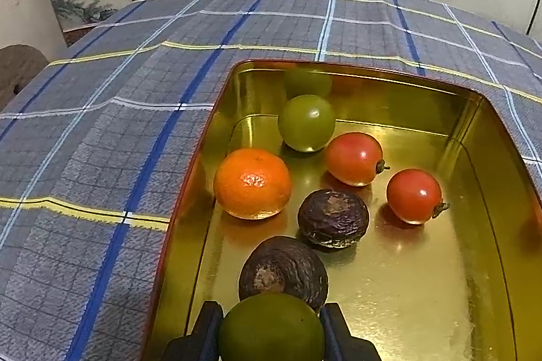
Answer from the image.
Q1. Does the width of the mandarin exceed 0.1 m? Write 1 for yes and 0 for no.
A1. 0

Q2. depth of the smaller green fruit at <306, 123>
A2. That's 0.188 m.

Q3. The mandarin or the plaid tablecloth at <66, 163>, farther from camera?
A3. The plaid tablecloth, I'd say.

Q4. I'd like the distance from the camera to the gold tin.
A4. That's 0.133 m.

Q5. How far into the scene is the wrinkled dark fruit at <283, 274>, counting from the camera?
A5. I'd say 0.134 m.

